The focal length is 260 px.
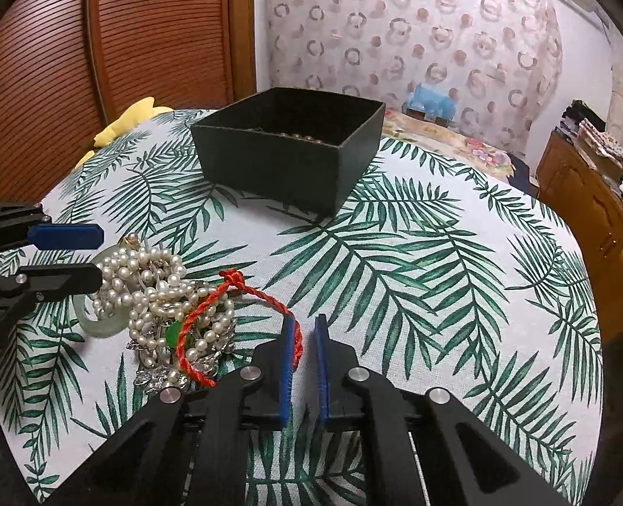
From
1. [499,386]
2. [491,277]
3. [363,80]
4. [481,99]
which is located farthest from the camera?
[363,80]

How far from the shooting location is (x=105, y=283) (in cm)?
11.8

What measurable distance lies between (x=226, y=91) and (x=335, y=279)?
1.399 meters

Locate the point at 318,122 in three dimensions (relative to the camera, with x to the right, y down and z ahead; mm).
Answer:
(8, -141, 254)

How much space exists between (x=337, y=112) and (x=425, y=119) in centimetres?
166.7

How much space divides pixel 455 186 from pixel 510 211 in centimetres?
6.7

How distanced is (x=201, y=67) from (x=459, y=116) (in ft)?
5.655

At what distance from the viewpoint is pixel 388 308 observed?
13.8 centimetres

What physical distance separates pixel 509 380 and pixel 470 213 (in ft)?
0.476

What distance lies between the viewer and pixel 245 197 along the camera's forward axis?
0.202 metres

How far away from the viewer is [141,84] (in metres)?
0.692

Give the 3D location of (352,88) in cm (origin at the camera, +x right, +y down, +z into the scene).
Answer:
(33.2, -130.8, 175.1)

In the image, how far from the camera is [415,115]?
1.550 m

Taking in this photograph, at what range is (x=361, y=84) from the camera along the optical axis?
1.694 metres

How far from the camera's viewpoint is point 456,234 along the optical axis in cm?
17.9

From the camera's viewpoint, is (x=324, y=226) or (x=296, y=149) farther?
(x=324, y=226)

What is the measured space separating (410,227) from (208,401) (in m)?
0.169

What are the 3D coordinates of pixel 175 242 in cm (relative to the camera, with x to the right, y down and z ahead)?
(-9.8, -0.8, 16.9)

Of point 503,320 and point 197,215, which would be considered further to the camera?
point 197,215

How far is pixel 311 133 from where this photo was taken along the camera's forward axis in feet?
0.864

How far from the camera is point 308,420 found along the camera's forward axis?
99 millimetres

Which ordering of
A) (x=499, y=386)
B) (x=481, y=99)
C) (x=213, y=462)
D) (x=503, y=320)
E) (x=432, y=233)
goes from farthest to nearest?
(x=481, y=99), (x=432, y=233), (x=503, y=320), (x=499, y=386), (x=213, y=462)

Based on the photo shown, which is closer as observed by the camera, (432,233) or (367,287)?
(367,287)
